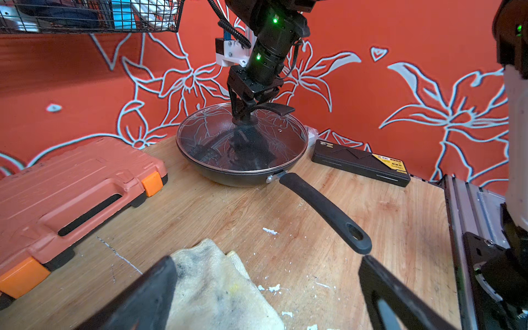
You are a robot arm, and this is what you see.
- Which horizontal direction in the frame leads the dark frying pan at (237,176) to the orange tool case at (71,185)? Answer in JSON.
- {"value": "left"}
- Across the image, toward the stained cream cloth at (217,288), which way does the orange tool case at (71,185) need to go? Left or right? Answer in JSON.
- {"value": "right"}
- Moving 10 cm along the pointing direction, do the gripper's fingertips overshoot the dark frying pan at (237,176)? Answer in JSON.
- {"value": false}
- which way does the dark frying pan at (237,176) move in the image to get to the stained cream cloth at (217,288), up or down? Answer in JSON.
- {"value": "down"}
